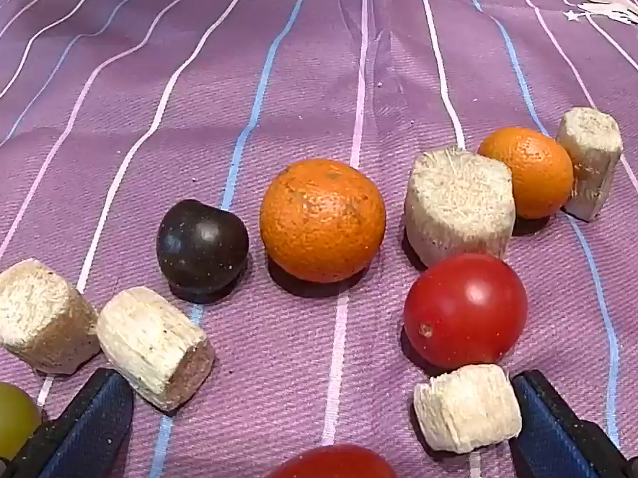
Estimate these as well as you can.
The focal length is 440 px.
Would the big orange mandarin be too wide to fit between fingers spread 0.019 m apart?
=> yes
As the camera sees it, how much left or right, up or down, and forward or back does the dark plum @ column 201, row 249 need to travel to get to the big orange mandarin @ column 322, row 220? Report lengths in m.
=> right 0.033, then up 0.007, then back 0.005
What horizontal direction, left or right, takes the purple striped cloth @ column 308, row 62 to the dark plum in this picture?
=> left
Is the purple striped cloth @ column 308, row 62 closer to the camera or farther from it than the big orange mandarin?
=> farther
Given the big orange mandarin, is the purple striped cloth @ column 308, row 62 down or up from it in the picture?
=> up
